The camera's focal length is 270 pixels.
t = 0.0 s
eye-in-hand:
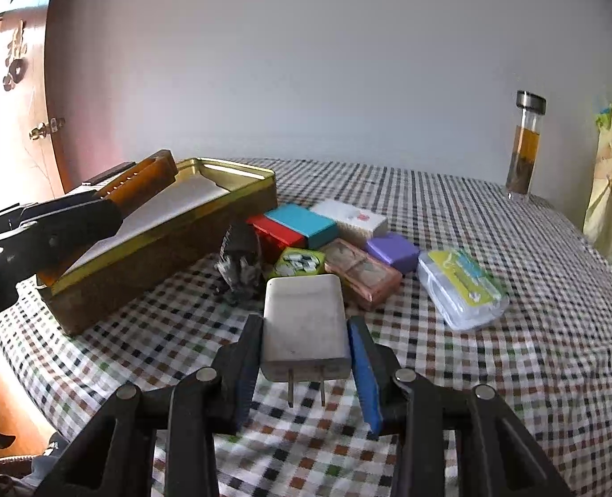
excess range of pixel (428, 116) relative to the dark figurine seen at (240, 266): 26 centimetres
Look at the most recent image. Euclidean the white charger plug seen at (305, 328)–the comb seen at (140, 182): 11 centimetres
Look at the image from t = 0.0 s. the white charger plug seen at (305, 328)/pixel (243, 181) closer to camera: The white charger plug seen at (305, 328)
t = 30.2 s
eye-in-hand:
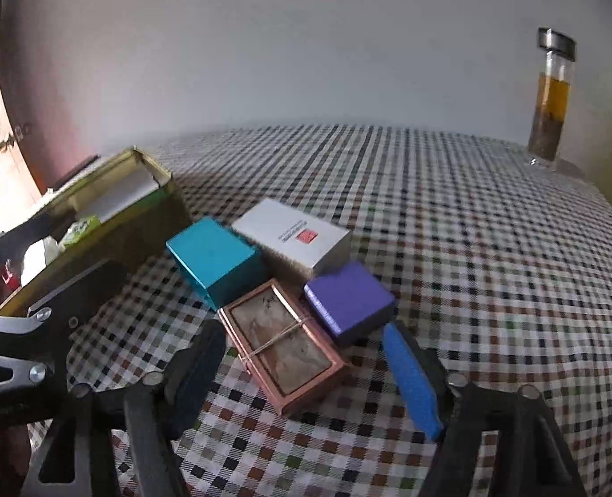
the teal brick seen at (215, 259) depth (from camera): 15 centimetres
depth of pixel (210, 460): 9 centimetres
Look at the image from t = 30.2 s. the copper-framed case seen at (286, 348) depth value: 12 centimetres
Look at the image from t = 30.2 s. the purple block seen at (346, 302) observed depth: 14 centimetres
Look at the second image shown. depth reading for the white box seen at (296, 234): 17 centimetres
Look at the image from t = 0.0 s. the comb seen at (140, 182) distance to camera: 12 centimetres
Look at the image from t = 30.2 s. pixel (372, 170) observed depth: 27 centimetres
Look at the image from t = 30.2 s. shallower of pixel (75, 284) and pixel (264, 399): Pixel (75, 284)
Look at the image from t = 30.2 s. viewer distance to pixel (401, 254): 18 centimetres
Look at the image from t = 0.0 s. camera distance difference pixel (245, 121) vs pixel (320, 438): 42 centimetres
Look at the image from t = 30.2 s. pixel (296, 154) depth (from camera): 32 centimetres
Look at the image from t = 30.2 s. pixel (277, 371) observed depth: 12 centimetres
